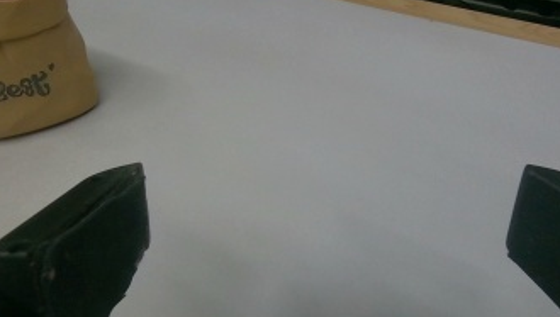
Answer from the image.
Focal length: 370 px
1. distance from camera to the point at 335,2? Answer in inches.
14.6 in
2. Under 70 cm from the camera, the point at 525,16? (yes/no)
No
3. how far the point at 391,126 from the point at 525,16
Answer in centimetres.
202.2 cm
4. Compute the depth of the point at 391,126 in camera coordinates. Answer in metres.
0.234 m
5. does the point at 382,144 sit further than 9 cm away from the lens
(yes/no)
Yes
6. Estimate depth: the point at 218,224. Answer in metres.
0.180 m
